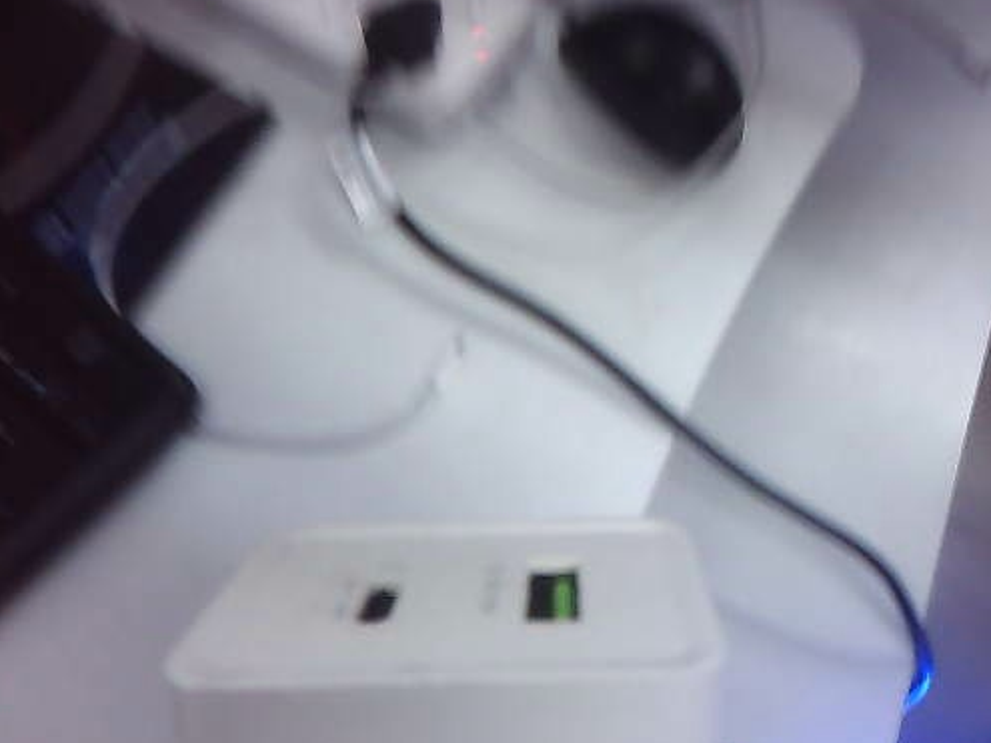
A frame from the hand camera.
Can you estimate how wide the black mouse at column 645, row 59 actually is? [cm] 6 cm.
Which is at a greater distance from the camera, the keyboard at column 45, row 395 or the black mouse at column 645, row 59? The black mouse.
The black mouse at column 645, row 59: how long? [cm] 10 cm.
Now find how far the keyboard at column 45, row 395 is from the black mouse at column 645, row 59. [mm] 297 mm.
